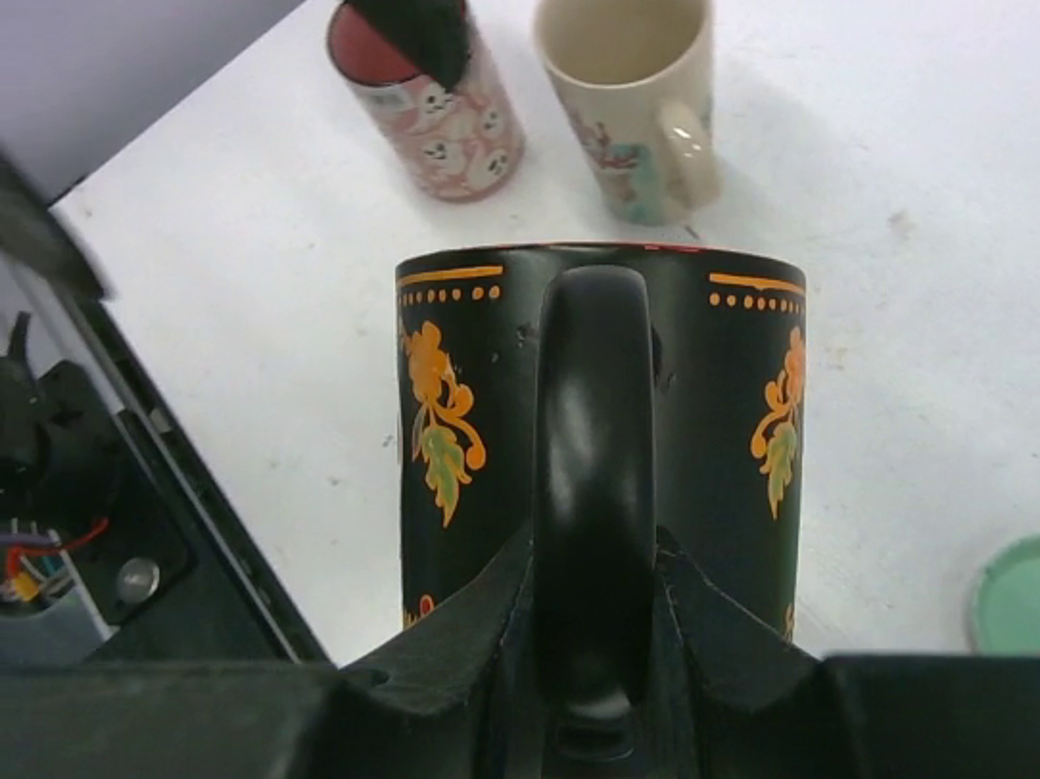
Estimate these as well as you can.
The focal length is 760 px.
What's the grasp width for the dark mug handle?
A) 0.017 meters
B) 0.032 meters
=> A) 0.017 meters
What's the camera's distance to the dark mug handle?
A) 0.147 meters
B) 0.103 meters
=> B) 0.103 meters
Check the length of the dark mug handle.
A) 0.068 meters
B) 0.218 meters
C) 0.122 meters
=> A) 0.068 meters
